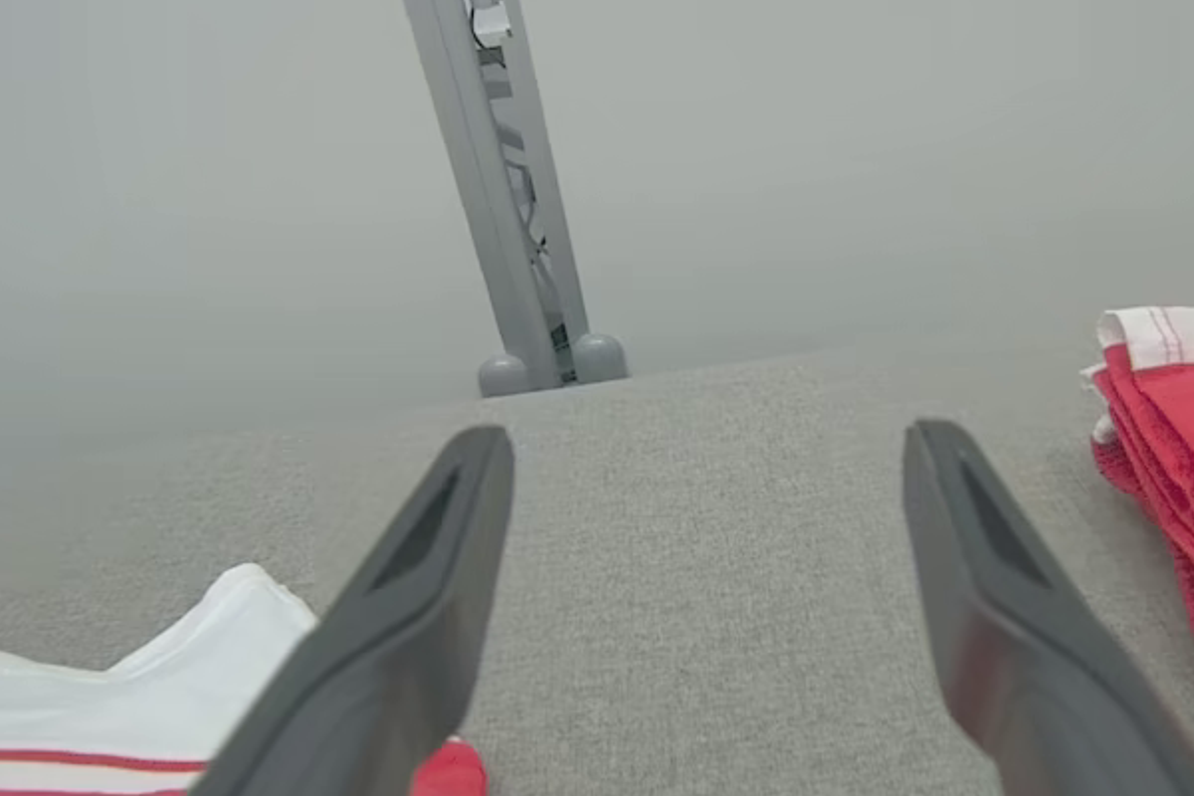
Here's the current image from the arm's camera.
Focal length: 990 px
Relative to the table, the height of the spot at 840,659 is 0.0 centimeters.
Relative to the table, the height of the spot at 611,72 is 9.1 centimeters.
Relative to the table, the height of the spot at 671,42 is 10.5 centimeters.
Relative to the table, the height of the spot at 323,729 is 14.9 centimeters.
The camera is 19.9 centimeters above the table.
